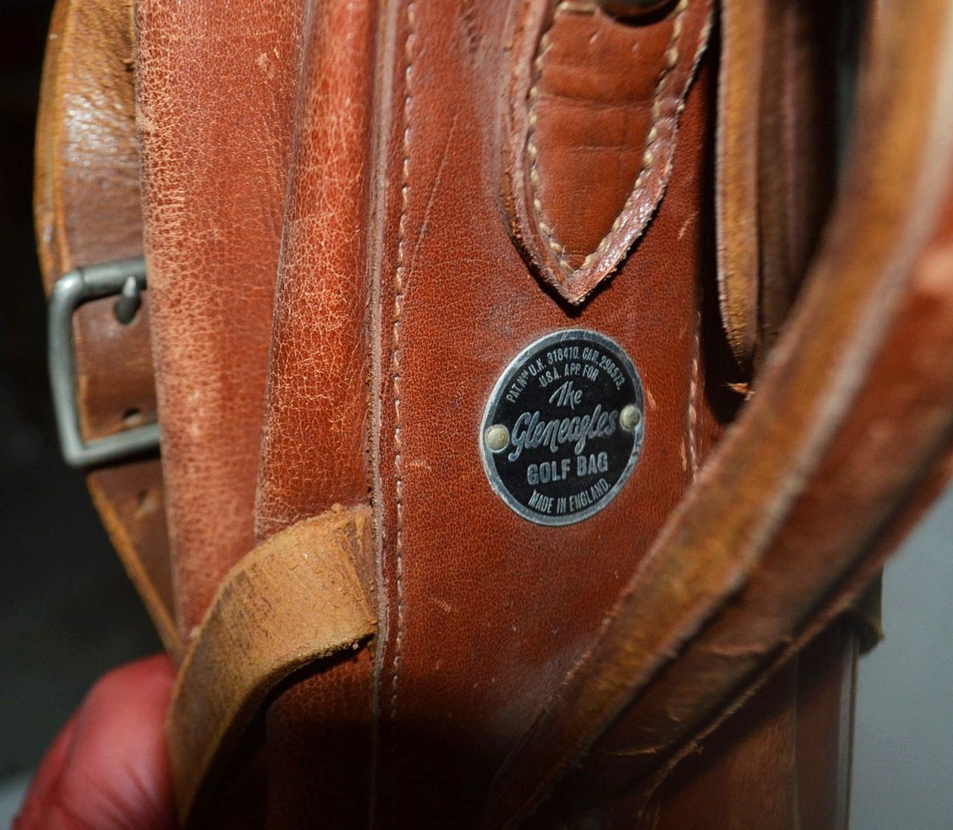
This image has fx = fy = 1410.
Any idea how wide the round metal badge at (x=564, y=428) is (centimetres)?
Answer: Approximately 3.5 centimetres
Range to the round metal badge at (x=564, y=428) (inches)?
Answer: Approximately 10.0 inches
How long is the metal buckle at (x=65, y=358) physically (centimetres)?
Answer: Approximately 4.3 centimetres
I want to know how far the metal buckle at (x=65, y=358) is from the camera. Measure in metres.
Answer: Approximately 0.303 metres
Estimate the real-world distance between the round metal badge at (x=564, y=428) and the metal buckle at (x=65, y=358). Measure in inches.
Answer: Approximately 4.6 inches
